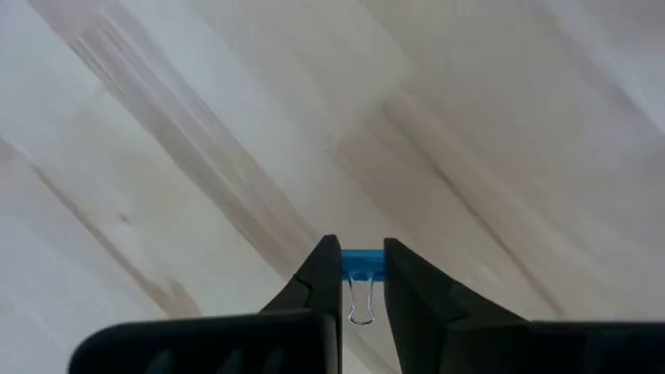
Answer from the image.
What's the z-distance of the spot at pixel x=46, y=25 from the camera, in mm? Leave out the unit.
130

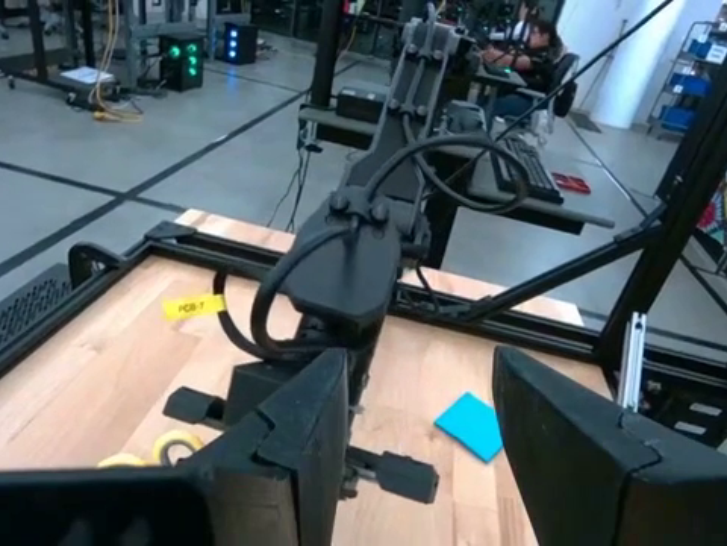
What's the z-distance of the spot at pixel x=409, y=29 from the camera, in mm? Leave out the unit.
416

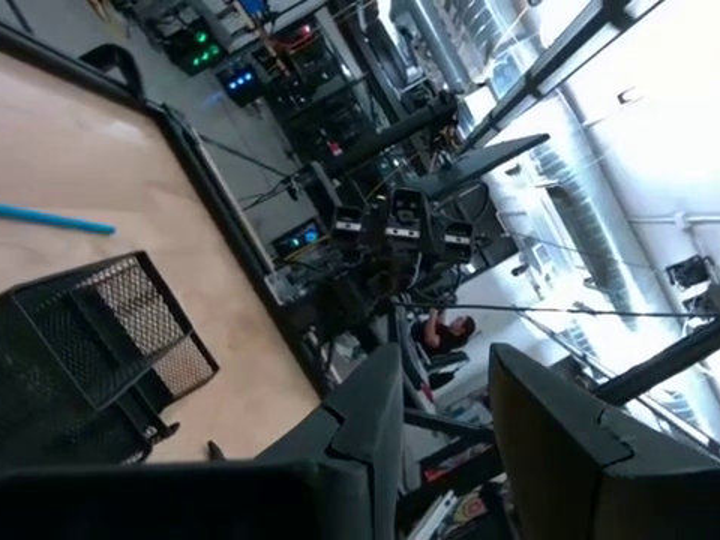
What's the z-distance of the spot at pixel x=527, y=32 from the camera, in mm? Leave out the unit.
3976

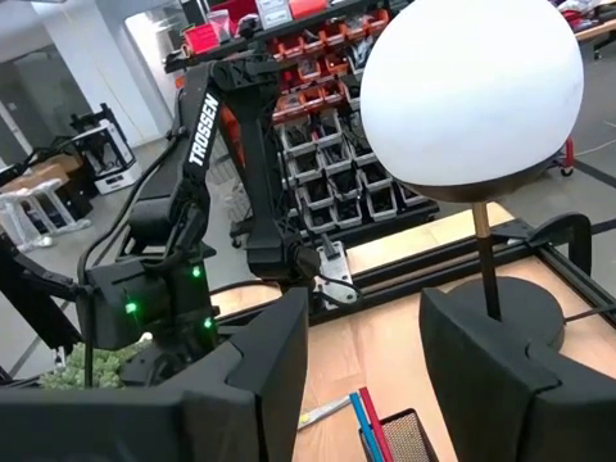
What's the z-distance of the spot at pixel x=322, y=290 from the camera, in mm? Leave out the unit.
661

